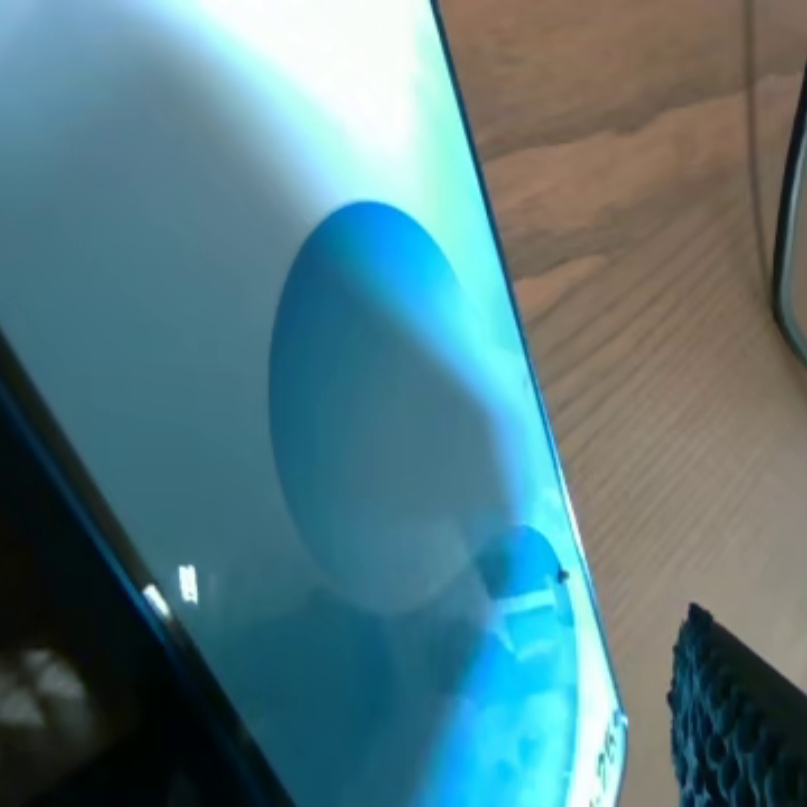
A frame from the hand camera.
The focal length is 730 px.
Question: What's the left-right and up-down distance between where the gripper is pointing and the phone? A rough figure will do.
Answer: left 3 cm, up 6 cm

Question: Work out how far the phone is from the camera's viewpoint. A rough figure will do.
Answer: about 7 cm

